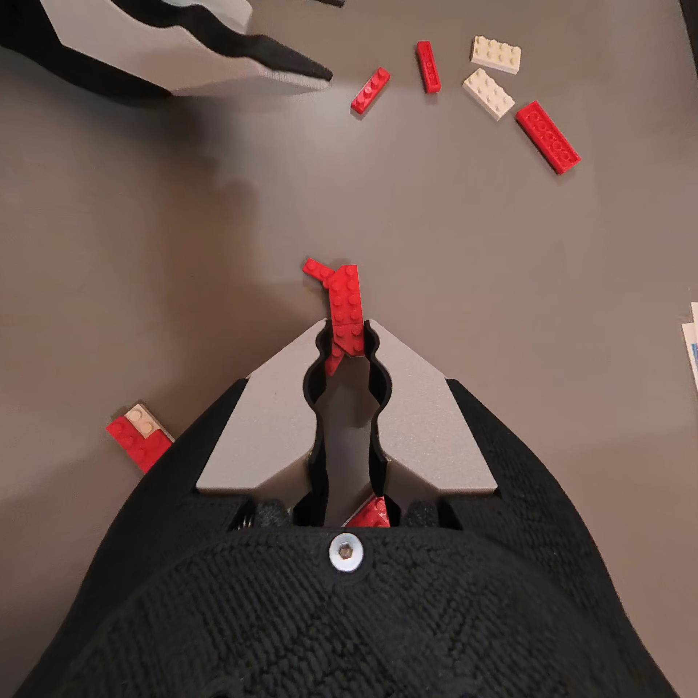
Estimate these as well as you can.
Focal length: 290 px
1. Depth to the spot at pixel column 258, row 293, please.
I'd say 15.8 cm.
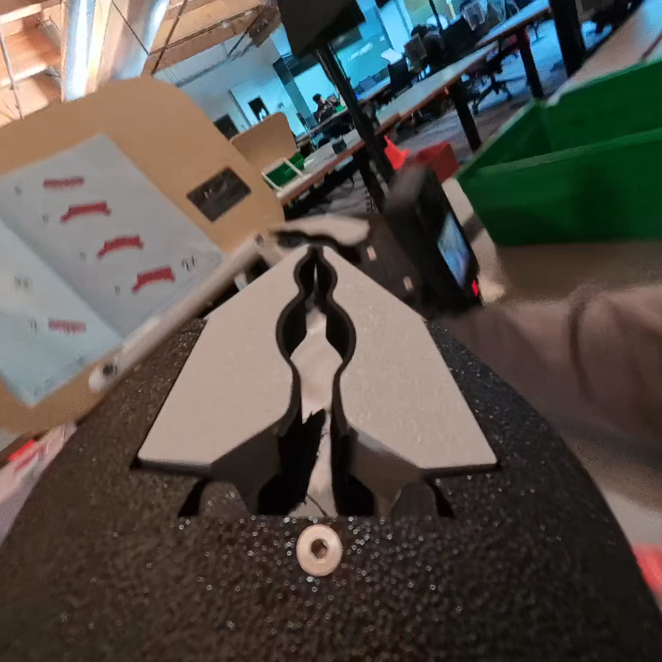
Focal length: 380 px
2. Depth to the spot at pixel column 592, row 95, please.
I'd say 45.3 cm.
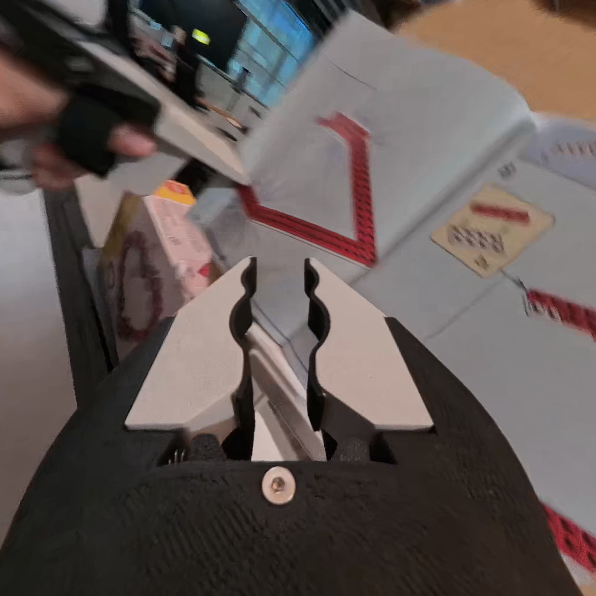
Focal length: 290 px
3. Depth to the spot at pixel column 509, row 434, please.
I'd say 12.9 cm.
